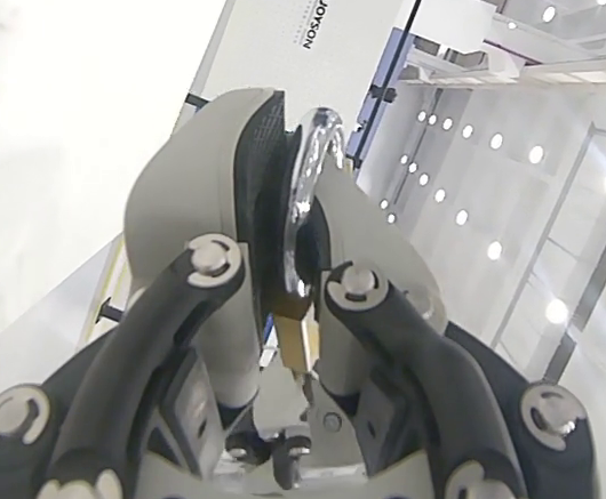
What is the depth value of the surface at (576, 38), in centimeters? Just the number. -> 934
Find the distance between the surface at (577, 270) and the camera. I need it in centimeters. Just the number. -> 958
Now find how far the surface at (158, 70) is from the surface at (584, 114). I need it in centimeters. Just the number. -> 1047
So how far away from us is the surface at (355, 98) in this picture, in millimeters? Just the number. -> 3046
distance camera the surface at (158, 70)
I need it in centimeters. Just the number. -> 55
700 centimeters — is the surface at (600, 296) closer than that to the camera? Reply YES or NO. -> NO
